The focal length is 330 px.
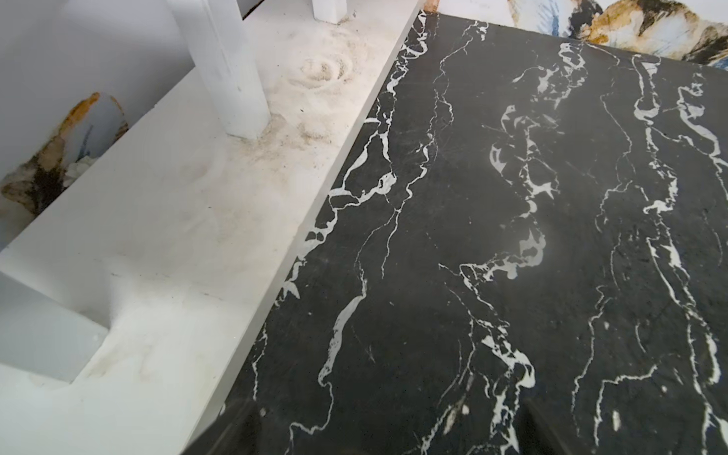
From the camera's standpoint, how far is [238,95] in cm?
21.4

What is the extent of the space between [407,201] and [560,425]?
144 millimetres

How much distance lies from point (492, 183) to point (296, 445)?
19.1 centimetres

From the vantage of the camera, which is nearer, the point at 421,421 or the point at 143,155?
the point at 421,421

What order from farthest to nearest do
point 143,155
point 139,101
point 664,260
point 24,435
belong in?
1. point 139,101
2. point 143,155
3. point 664,260
4. point 24,435

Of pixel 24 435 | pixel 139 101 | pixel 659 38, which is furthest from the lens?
pixel 659 38

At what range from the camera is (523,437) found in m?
0.080

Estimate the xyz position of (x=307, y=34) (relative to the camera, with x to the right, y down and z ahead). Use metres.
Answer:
(-0.050, -0.167, 0.312)

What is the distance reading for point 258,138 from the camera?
240 millimetres

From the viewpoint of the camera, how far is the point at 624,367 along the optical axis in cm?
16.3

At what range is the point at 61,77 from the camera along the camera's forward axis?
0.236m

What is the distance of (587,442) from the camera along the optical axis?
14.6 centimetres

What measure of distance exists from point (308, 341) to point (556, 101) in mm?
276

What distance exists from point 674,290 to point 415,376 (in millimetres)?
165

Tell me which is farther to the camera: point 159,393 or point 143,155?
point 143,155

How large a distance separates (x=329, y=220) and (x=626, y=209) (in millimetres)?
205

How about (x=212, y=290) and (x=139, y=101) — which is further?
(x=139, y=101)

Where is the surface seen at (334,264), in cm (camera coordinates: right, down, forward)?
(-1.7, 2.1, 20.2)

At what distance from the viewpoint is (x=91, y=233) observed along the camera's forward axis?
201 mm

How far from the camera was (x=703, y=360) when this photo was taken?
16.2 cm

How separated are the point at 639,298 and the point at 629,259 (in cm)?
2.5

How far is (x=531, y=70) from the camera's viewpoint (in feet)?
1.001

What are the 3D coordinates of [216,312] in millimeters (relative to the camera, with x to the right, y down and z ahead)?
(-73, 40, 174)
